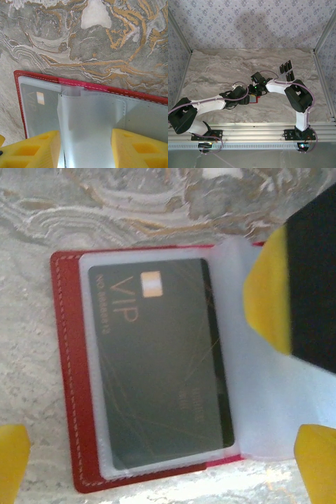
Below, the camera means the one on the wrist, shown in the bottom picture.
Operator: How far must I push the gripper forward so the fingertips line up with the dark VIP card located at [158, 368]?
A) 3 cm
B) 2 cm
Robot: A) 3 cm
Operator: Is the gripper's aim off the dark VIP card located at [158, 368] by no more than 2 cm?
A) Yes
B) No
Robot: A) Yes
